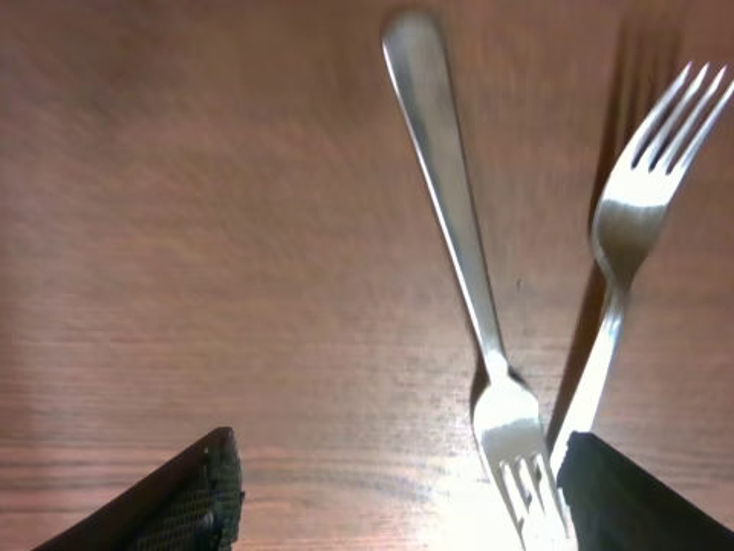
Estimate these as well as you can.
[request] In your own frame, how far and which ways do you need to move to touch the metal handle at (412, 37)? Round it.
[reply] right by 0 cm, then up by 7 cm, then forward by 9 cm
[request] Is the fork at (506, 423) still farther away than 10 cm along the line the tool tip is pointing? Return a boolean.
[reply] false
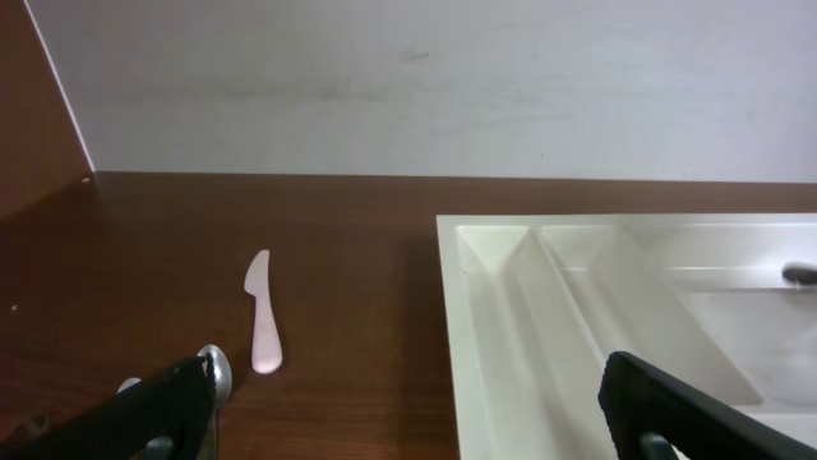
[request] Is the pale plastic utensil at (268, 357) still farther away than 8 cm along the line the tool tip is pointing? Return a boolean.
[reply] true
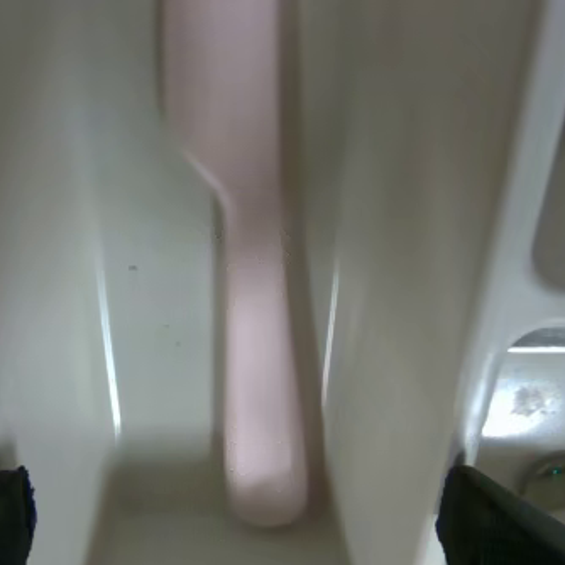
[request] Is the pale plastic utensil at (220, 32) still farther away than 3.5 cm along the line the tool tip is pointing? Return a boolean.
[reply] true
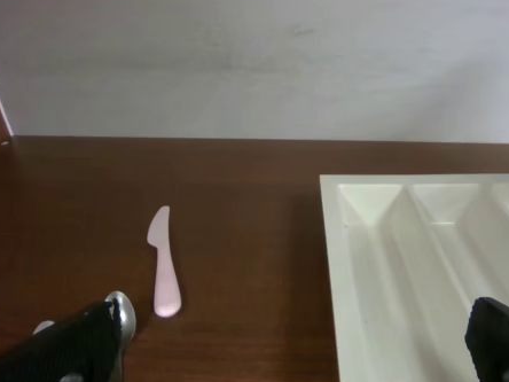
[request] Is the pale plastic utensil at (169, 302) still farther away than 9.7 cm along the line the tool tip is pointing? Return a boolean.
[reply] true
